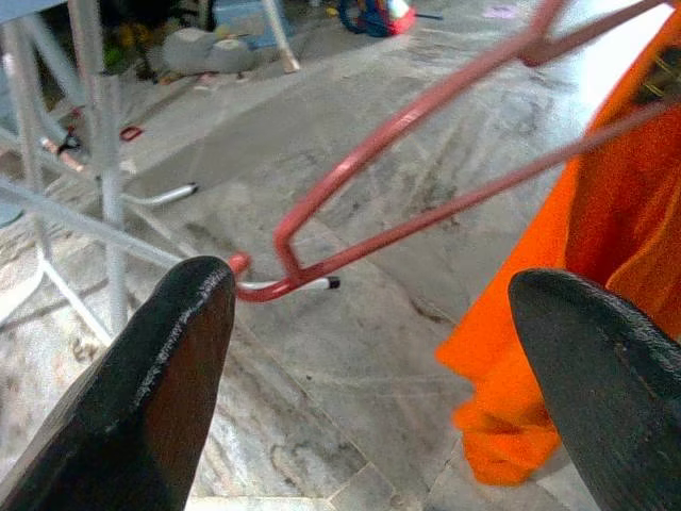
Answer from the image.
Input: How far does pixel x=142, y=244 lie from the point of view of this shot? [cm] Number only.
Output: 65.2
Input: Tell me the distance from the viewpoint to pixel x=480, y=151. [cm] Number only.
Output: 125.8
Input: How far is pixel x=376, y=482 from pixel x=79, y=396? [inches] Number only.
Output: 29.5
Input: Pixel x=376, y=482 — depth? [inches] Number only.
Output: 27.9
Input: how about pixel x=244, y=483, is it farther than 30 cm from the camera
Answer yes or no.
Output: yes
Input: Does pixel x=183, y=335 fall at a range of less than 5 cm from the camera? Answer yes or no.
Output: no
